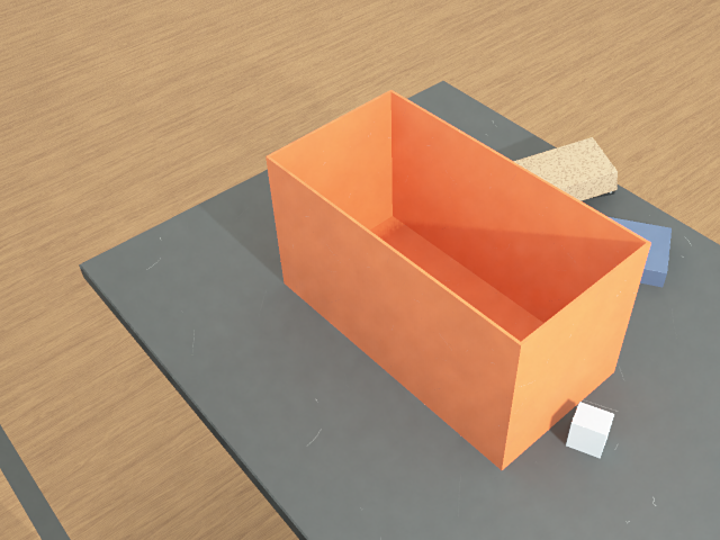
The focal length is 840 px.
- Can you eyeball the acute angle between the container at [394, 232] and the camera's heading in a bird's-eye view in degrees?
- 39 deg
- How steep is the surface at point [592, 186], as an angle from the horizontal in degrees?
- 89 deg
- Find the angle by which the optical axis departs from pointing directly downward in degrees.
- 45 deg
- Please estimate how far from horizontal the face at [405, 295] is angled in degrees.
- 90 deg
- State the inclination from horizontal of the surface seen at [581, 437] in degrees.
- 90 deg
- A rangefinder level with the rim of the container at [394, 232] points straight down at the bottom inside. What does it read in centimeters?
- 21.7 cm
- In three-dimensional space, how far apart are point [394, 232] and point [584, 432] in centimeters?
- 42.6 cm
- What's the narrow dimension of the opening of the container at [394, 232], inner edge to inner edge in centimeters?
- 19.9 cm
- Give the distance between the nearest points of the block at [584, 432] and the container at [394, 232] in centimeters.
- 1.6 cm
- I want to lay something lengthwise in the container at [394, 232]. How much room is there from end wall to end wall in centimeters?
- 39.6 cm
